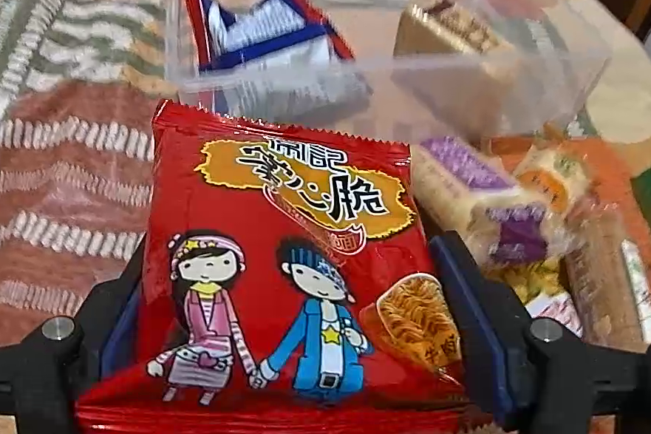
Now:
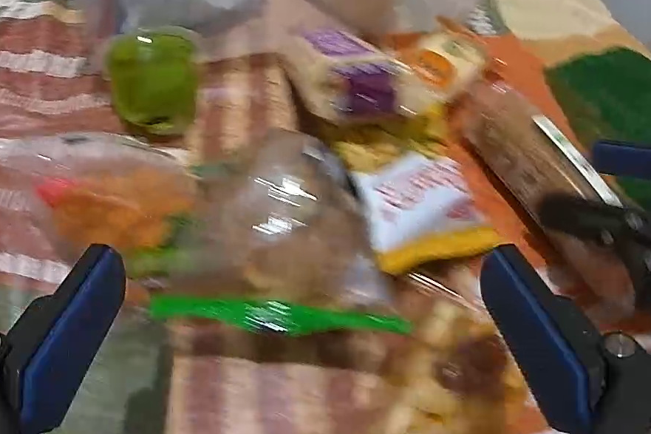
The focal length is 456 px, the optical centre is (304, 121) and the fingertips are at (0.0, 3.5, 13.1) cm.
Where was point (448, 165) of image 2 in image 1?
[564, 301]
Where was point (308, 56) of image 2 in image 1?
[450, 188]
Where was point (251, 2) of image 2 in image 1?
[358, 94]
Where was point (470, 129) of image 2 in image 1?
[575, 253]
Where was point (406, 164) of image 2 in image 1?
[538, 307]
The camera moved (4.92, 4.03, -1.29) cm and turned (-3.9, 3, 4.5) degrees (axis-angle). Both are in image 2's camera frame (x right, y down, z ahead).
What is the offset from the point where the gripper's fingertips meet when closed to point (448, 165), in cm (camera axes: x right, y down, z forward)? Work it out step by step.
Match in image 1: (564, 301)
Lens distortion: too large to triangulate
Depth: about 18.6 cm
Right of the camera: about 6.1 cm
Down from the camera: about 1.8 cm
Offset = (right, down, depth) - fingertips = (6.1, 1.8, 18.6) - (0.0, 3.5, 13.1) = (6.1, -1.7, 5.5) cm
Between the fingers? no
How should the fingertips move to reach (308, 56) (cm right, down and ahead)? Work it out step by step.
Match in image 1: (450, 188)
Lens distortion: small
Without the rotation = (450, 188) rotated by (3.9, -3, -4.5) degrees = (427, 145)
Shift in x = 427 - 308 = 119 px
Pixels from centre = 427 - 304 = 123 px
Depth = (focal length * move right - pixels from centre * move ahead) / shift = (456 * 4.92 - 123 * (-1.29)) / 119 = (2243.52 - (-158.67)) / 119 = 2402.19 / 119 = 20.2 cm
Right of the camera = (x - centre x) * depth / focal length = (308 - 304) * 20.2 / 456 = 0.2 cm
Down from the camera = (y - centre y) * depth / focal length = (56 - 121) * 20.2 / 456 = -2.9 cm
Offset = (right, down, depth) - fingertips = (0.2, -2.9, 20.2) - (0.0, 3.5, 13.1) = (0.2, -6.4, 7.1) cm
Between the fingers? no
